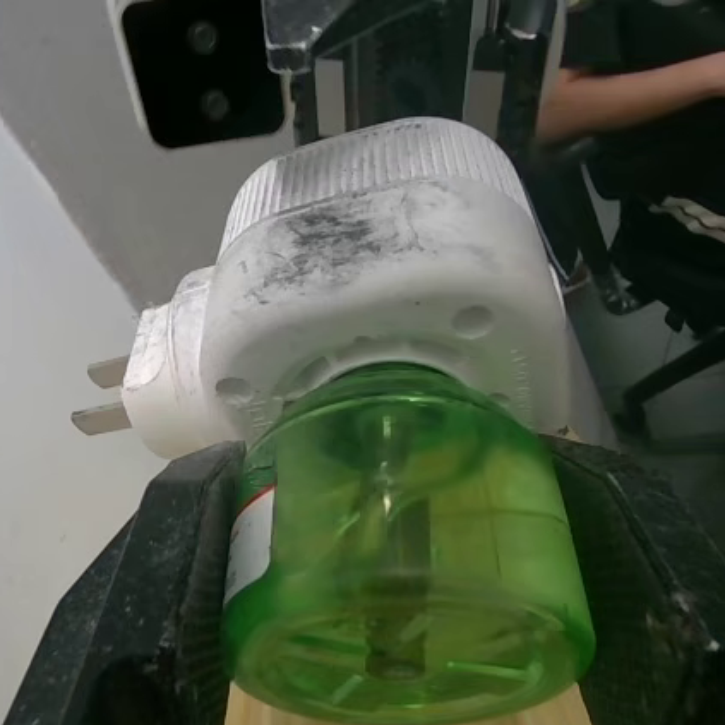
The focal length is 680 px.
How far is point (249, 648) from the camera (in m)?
0.07
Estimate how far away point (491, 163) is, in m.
0.10
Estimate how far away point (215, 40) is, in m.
0.15
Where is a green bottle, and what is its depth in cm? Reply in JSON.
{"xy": [407, 592], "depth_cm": 6.3}
